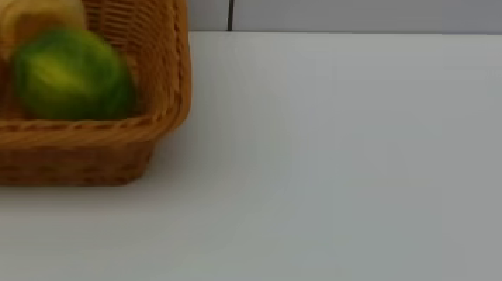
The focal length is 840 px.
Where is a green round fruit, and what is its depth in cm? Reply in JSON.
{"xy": [69, 77], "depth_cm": 51.3}
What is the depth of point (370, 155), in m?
0.57
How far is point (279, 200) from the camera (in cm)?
53.8
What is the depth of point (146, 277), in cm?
49.4
